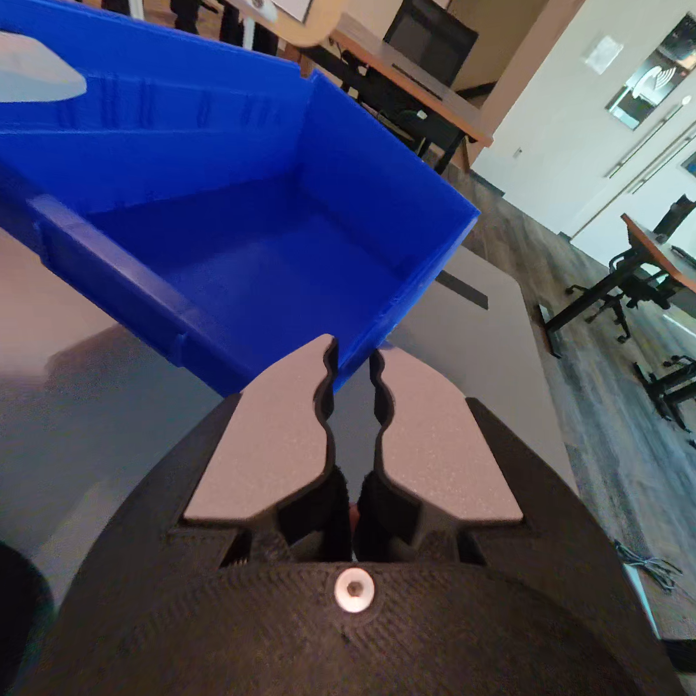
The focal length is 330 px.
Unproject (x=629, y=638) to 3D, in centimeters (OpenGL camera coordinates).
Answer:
(4.1, -4.3, -4.6)

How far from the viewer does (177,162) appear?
24.7 cm

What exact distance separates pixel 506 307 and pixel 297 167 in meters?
0.41

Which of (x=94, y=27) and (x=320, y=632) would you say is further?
(x=94, y=27)

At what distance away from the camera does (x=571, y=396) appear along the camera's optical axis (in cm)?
192.8

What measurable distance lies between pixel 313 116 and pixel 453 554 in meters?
0.39

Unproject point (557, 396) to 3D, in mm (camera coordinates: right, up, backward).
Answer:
(1197, -282, -1856)

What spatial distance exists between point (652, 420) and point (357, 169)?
2.89m

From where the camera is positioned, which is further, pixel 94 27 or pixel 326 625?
pixel 94 27

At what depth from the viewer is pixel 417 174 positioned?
327 mm

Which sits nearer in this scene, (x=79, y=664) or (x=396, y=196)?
(x=79, y=664)

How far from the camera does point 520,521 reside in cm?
6.2

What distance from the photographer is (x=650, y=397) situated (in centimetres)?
244.4

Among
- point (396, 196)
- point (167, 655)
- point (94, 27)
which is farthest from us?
point (396, 196)

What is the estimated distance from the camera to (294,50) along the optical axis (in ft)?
7.27

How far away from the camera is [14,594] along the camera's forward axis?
13.7 cm

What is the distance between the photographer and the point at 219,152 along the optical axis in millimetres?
275

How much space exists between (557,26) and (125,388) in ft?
16.61

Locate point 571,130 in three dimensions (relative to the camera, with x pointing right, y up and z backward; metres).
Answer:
(2.469, 2.387, -3.715)

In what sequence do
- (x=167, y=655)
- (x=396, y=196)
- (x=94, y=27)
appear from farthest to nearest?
(x=396, y=196), (x=94, y=27), (x=167, y=655)

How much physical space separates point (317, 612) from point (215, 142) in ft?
1.02

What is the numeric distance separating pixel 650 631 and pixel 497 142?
4915 millimetres

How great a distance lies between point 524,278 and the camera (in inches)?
111.22
